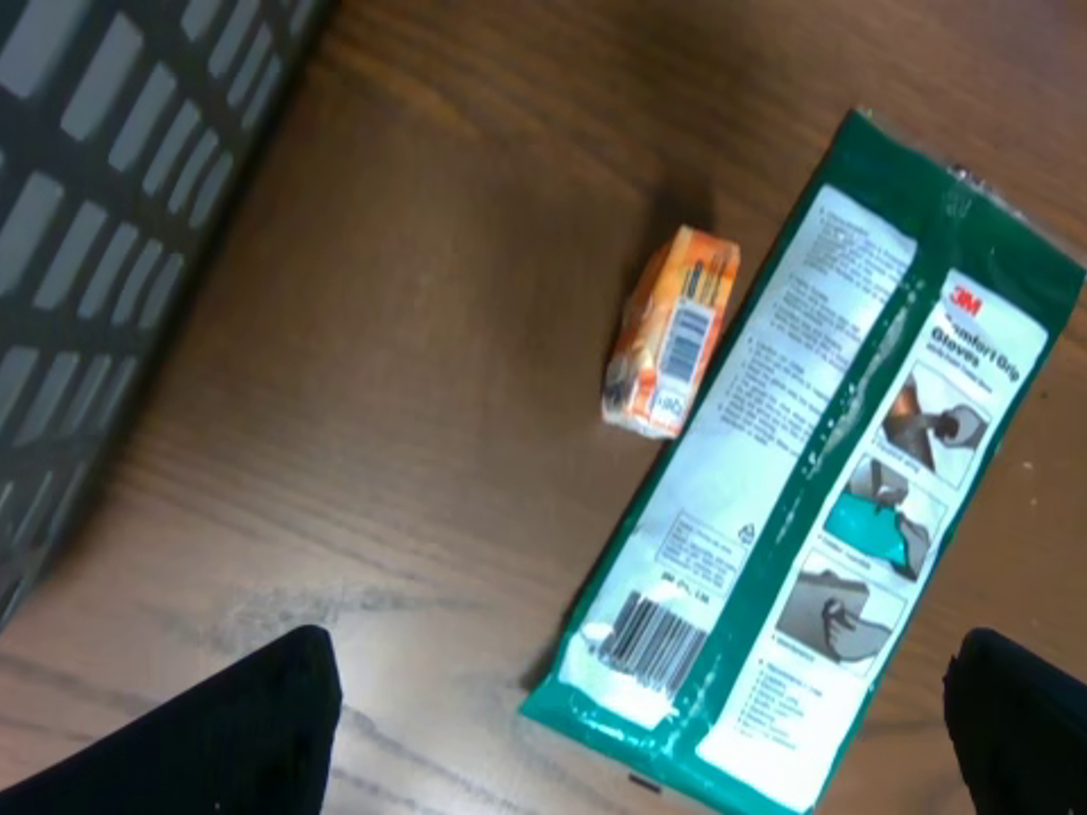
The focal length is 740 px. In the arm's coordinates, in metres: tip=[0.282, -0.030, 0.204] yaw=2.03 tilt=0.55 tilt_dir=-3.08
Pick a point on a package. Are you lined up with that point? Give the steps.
Package: at (784, 530)
Going straight down, the gripper lands at: (513, 509)
Offset right in the picture ≈ 0.113 m
Offset up in the picture ≈ -0.009 m
Picture right, in the arm's axes = (cos(yaw), sin(yaw)) = (cos(2.03), sin(2.03)) = (-0.443, 0.896)
Picture up, in the arm's axes = (-sin(yaw), cos(yaw)) = (-0.896, -0.443)
Move = offset right × picture right + offset up × picture up = 0.113 × (-0.443, 0.896) + (-0.009) × (-0.896, -0.443) = (-0.042, 0.105) m
Target = tip + move = (0.282, -0.030) + (-0.042, 0.105) = (0.240, 0.075) m
Distance to move = √((-0.042)² + 0.105²) = 0.113 m
Lined up (within 0.02 m)? 0.113 ≥ 0.02, so no
